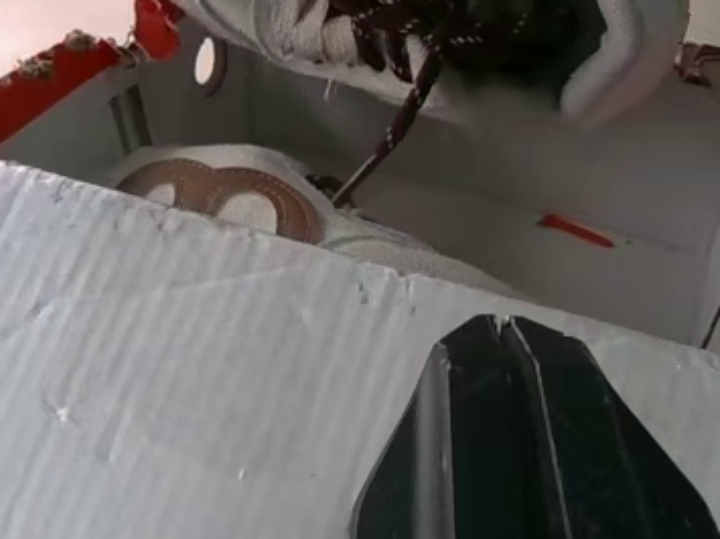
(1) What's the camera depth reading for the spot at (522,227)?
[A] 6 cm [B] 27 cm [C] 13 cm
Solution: B
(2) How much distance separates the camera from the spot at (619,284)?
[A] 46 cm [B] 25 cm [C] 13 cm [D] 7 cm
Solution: B
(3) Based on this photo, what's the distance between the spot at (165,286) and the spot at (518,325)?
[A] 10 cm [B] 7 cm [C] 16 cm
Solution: B
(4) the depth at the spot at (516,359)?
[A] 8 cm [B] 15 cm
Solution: A
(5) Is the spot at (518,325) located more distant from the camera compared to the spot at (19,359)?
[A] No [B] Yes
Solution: A
